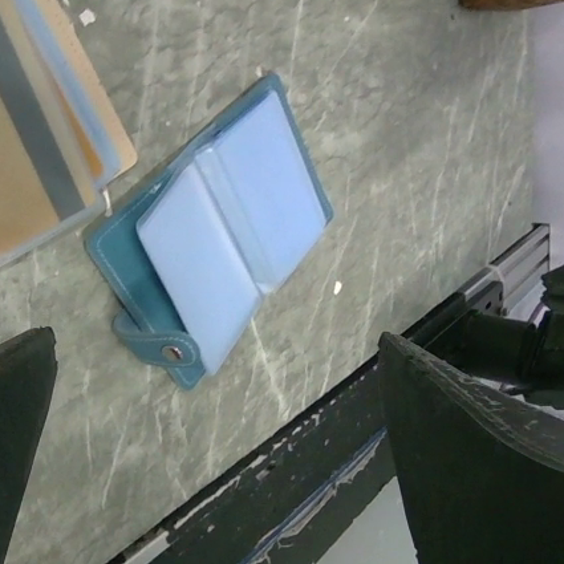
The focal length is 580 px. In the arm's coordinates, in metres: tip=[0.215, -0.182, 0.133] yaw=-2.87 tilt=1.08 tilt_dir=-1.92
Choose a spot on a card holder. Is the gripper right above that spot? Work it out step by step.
Card holder: pixel (198, 248)
Spot straight below the gripper: (1, 298)
Error right in the image ≈ 0.093 m
Error up in the image ≈ 0.018 m
Image right, in the arm's axes = (cos(yaw), sin(yaw)) = (cos(-2.87), sin(-2.87)) = (-0.963, -0.268)
Image up, in the arm's axes = (-sin(yaw), cos(yaw)) = (0.268, -0.963)
Move = error right · image right + error up · image up = 0.093 · (-0.963, -0.268) + 0.018 · (0.268, -0.963) = (-0.085, -0.042) m
New position = tip + move = (0.215, -0.182) + (-0.085, -0.042) = (0.130, -0.224) m
Distance to move = √((-0.085)² + (-0.042)²) = 0.095 m
Lined up (within 0.02 m)? 0.095 ≥ 0.02, so no
